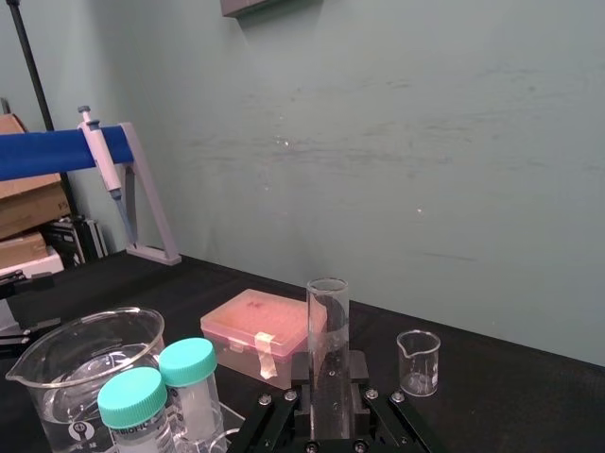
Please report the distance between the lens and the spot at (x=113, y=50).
Roughly 47.5 inches
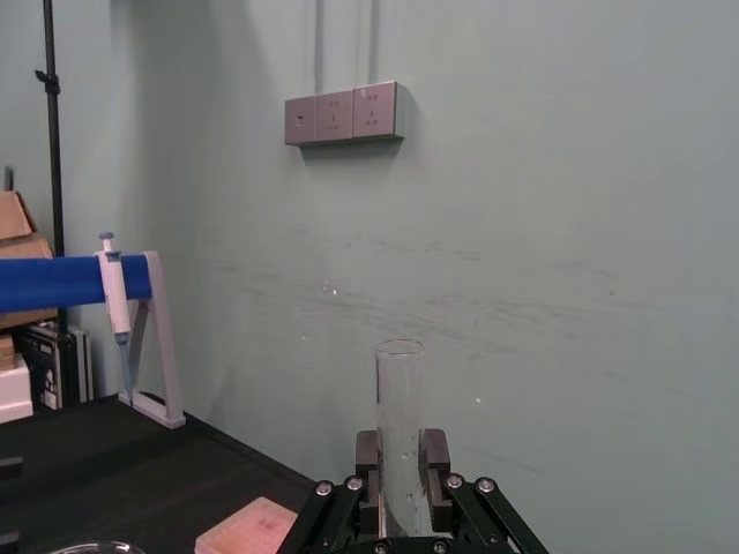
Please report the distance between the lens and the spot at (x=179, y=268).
Roughly 49.7 inches
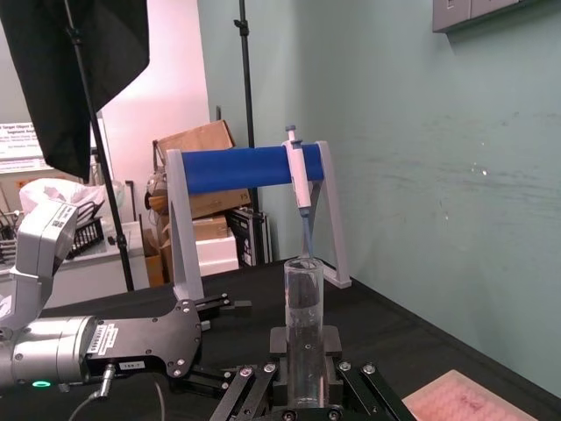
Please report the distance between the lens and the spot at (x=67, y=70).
Roughly 38.9 inches
